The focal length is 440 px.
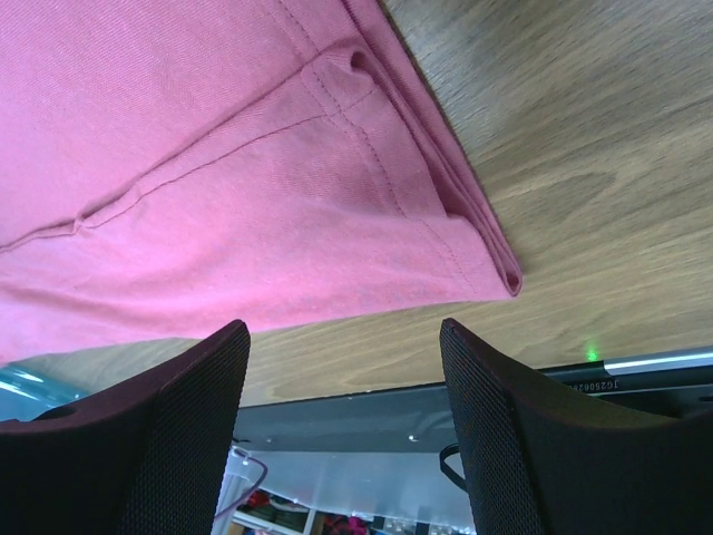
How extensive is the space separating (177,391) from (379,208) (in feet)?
0.347

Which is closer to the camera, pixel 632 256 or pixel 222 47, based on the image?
pixel 222 47

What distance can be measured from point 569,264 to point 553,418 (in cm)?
12.8

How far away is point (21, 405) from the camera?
2.150 feet

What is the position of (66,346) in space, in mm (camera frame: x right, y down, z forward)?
(-300, 78, 442)

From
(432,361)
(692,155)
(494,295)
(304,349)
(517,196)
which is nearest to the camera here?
(692,155)

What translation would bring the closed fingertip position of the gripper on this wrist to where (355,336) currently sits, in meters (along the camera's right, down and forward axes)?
(0.004, 0.022, 0.125)

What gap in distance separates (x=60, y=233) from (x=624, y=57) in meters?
0.284

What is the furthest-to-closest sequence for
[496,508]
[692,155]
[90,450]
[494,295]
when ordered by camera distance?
[494,295], [692,155], [496,508], [90,450]

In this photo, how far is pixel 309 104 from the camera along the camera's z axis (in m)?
0.143

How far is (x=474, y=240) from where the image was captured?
164 millimetres

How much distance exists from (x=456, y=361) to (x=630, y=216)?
0.084m

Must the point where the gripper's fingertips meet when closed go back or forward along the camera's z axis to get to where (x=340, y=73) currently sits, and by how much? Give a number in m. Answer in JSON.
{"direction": "back", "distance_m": 0.019}

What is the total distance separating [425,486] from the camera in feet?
1.892

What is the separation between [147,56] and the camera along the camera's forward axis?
0.145 meters

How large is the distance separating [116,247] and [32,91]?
102 mm

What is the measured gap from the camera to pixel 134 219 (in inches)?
8.81

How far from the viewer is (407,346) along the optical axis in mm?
269

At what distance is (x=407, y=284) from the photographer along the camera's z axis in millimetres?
207

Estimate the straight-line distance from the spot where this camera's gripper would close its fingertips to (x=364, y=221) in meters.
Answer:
0.052

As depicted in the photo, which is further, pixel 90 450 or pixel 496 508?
pixel 496 508

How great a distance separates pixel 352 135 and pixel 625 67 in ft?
0.265

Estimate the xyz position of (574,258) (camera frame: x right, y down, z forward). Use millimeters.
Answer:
(85, -5, 172)

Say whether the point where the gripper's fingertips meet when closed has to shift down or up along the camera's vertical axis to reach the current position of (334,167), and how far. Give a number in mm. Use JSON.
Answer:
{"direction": "up", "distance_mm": 58}

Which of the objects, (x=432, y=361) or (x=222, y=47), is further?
(x=432, y=361)

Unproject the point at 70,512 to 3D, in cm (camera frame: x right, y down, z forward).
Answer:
(-4.1, 3.4, 6.1)

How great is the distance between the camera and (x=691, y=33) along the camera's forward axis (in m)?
0.103
